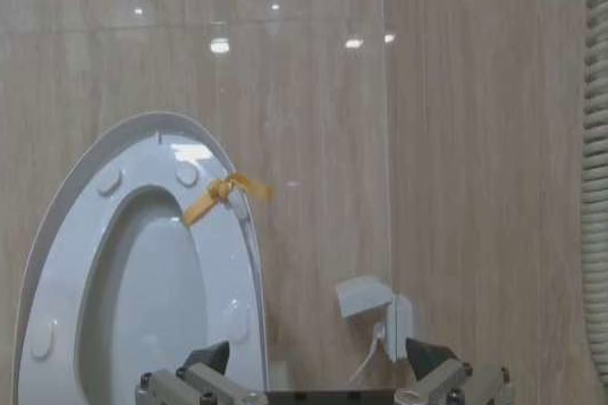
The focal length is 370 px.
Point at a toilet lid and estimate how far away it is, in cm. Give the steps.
Pixel: (128, 289)
Edges: (20, 310), (262, 296)
Span in pixels = √((262 − 20)² + (310 − 296)²) = 242 px
Real span ≈ 39.1 cm
Distance = focal length × real span ÷ span in pixels = 370 × 39.1 ÷ 242 = 59.8 cm
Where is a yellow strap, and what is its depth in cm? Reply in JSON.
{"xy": [219, 188], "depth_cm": 59.8}
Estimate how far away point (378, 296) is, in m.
0.795
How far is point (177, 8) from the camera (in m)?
0.885
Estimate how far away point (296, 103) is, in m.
0.911
